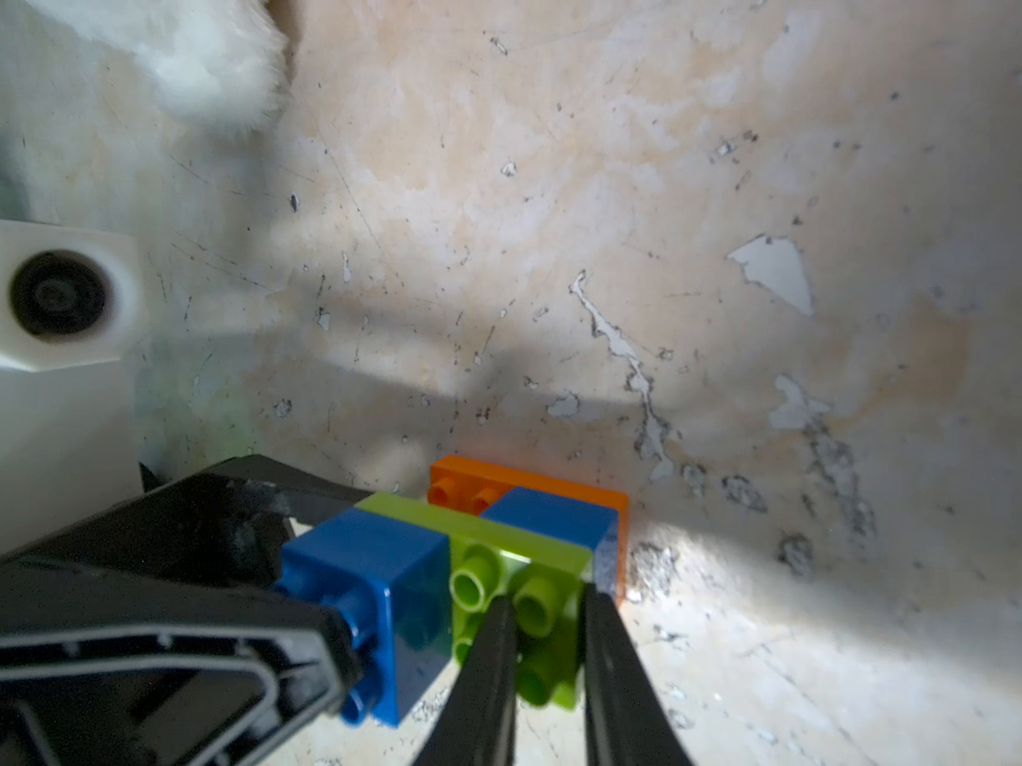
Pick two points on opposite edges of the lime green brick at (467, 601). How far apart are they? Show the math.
Physical span: about 3.0 cm
Endpoints: (453, 650), (490, 521)
Apparent span = sqrt((490 - 453)^2 + (650 - 521)^2) = 134 px
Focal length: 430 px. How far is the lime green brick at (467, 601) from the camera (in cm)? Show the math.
Distance = focal length * physical span / apparent span = 430 * 3.0 / 134 = 9.6 cm
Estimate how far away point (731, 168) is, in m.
0.088
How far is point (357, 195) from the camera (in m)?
0.136
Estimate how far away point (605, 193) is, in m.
0.101
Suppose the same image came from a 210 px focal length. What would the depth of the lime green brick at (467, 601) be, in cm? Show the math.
Distance = focal length * physical span / apparent span = 210 * 3.0 / 134 = 4.7 cm
